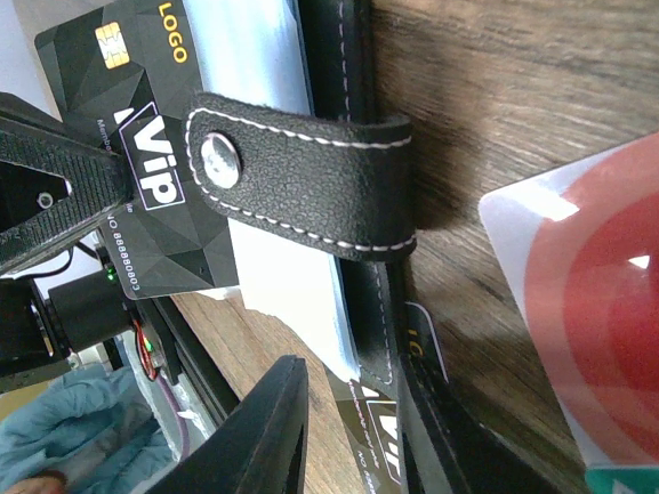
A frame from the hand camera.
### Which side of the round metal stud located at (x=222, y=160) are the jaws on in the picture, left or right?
Right

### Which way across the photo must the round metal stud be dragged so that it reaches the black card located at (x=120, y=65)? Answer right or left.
Left

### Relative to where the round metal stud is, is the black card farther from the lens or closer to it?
Farther

